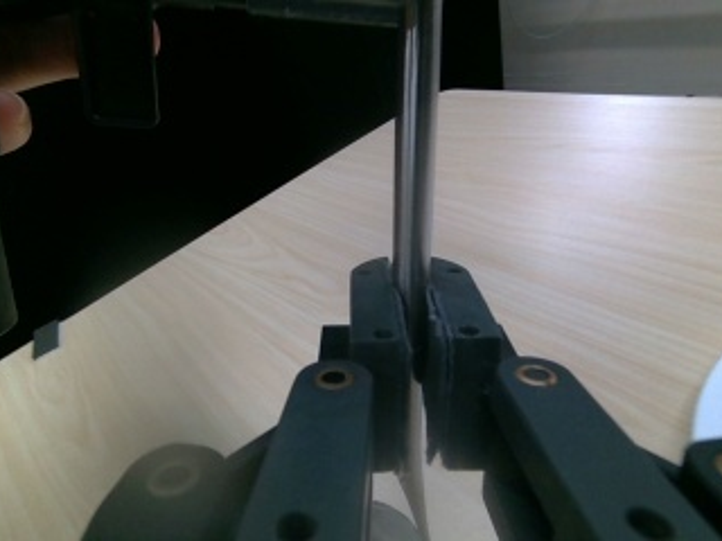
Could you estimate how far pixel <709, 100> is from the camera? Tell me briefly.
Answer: Roughly 41.3 cm from the viewpoint.
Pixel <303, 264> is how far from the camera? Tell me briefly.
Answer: It's roughly 38.5 cm from the lens.
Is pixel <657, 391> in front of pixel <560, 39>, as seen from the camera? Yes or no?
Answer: Yes
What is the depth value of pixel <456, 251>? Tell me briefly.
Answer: 34.1 cm or so.
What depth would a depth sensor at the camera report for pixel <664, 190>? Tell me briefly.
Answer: Depth: 33.0 cm.
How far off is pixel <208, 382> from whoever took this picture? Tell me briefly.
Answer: I'd estimate 30.7 cm.
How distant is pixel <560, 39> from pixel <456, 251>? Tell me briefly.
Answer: Somewhere around 137.2 cm.
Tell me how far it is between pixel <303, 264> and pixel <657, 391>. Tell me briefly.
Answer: The distance is about 25.2 cm.
